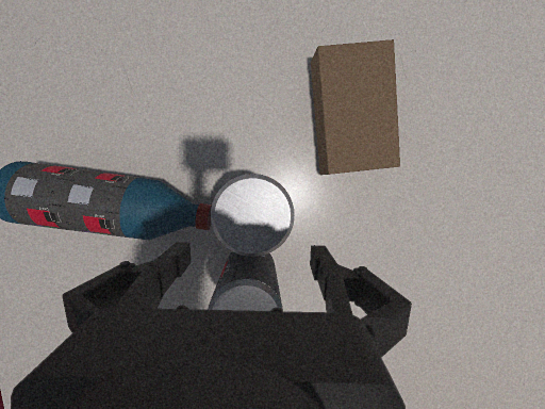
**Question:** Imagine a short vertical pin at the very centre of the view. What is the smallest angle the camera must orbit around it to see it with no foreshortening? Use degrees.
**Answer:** 83

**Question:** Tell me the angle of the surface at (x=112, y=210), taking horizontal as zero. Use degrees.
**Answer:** 0

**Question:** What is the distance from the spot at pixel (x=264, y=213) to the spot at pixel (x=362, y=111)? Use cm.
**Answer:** 17

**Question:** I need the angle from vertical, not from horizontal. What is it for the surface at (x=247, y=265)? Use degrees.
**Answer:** 0

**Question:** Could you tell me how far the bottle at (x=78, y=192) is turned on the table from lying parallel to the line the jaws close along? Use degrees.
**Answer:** 7

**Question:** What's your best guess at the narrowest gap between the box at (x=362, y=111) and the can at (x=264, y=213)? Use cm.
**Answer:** 6

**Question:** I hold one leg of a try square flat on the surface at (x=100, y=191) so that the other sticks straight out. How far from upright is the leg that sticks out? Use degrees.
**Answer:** 31

